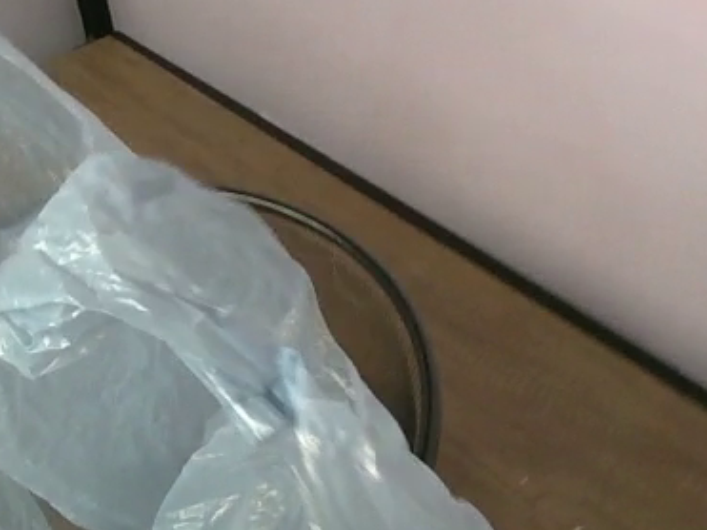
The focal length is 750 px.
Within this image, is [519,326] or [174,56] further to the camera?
[174,56]

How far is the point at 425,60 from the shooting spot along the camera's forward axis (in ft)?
2.205

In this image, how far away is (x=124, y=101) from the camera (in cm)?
87.6

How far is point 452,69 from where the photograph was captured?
65.8 cm

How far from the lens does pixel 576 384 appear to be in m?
0.610

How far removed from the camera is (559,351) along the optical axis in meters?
0.635

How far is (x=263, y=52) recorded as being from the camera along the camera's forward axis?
824mm

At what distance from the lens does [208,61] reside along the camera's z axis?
2.967 ft

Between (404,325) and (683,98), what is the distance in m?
0.338

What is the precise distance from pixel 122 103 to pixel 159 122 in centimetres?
5.9

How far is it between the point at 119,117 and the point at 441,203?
0.380m

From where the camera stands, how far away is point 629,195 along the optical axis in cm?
59.5

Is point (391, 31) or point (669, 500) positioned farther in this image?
point (391, 31)

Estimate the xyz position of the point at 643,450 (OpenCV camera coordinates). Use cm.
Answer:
(22.7, 14.6, 56.6)

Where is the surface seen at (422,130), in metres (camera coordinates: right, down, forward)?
(0.066, -0.127, 0.719)

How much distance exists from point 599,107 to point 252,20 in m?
0.402

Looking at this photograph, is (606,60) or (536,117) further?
(536,117)

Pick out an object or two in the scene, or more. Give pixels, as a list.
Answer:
- bag [147, 424]
